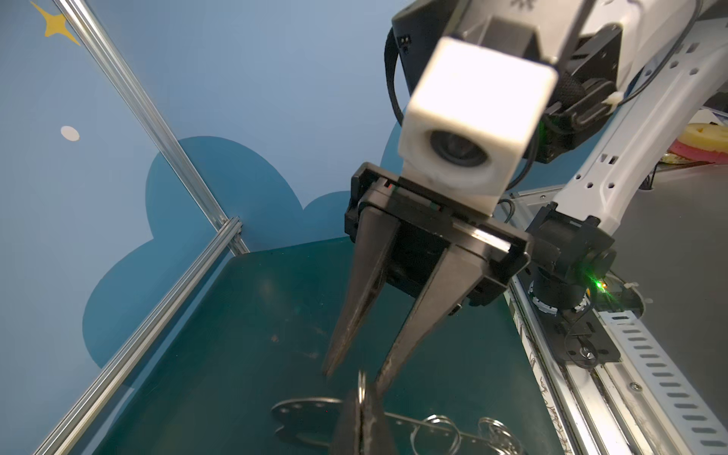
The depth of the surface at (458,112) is 0.06 metres.
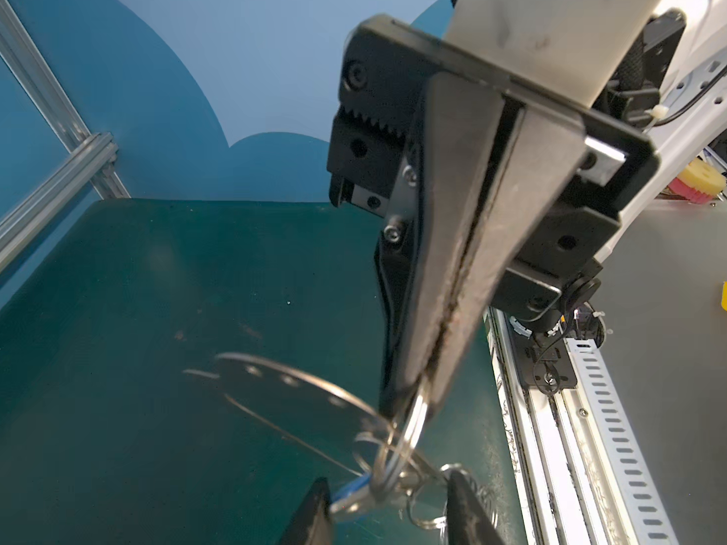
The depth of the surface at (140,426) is 0.40 metres.
